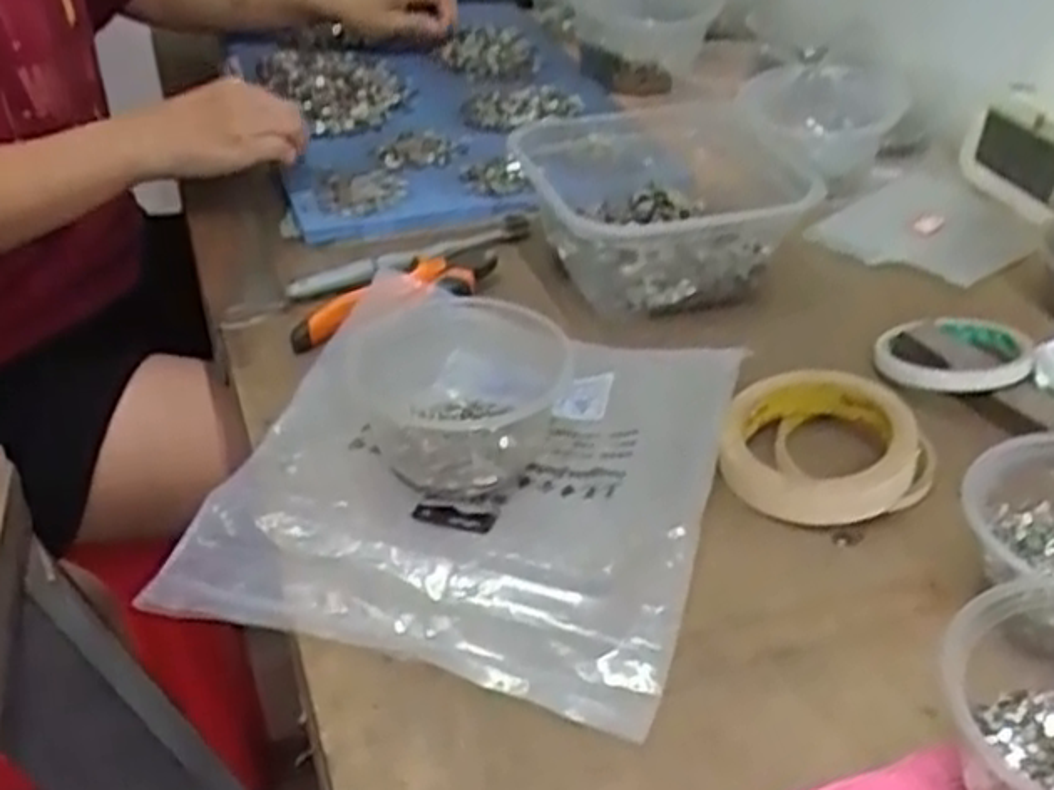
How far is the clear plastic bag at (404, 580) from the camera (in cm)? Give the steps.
Edges: (134, 598), (647, 737)
Physical size ~ 27.2 cm
Apparent size = sqrt((647 - 134)**2 + (737 - 598)**2) = 531 px
Focal length ~ 1110 px
Distance from the camera = focal length * physical size / apparent size = 1110 * 27.2 / 531 = 56.9 cm
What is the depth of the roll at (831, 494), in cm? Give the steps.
Edges: (720, 451), (934, 451)
Physical size ~ 11.2 cm
Apparent size = 934 - 720 = 214 px
Distance from the camera = focal length * physical size / apparent size = 1110 * 11.2 / 214 = 58.1 cm
